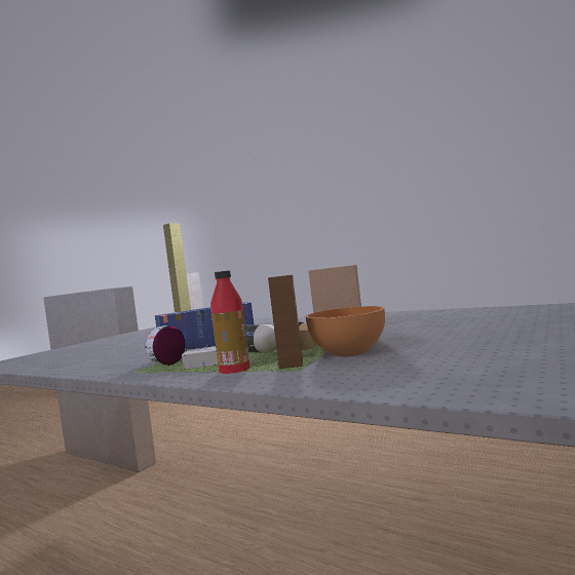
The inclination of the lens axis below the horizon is 2 deg.
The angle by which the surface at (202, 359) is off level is 90 deg.
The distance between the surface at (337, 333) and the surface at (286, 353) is 9.7 cm.
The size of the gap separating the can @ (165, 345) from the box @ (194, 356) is 3.5 cm.
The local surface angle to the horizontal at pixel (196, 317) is 90 deg.
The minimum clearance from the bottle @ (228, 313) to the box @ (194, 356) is 2.9 cm.
